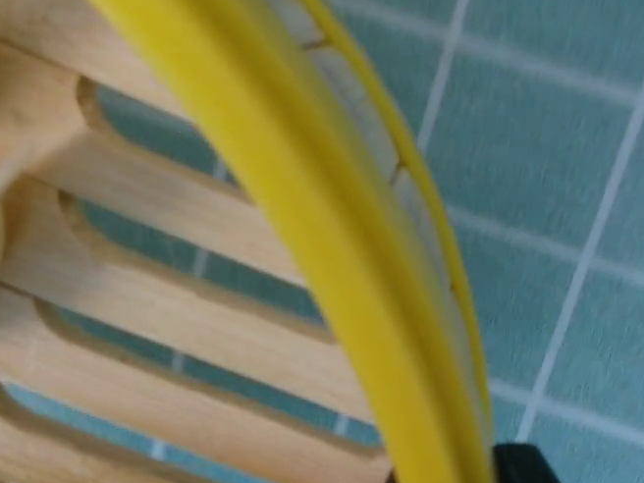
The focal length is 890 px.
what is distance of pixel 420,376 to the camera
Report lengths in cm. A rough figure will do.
About 8 centimeters from the camera.

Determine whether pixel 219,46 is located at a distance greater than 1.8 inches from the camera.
Yes

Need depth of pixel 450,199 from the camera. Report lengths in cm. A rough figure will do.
About 22 centimeters from the camera.

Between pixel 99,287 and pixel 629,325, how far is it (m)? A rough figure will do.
I get 0.14 meters.

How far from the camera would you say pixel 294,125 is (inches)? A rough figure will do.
About 3 inches.

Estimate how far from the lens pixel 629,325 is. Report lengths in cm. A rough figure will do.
22 centimeters or so.

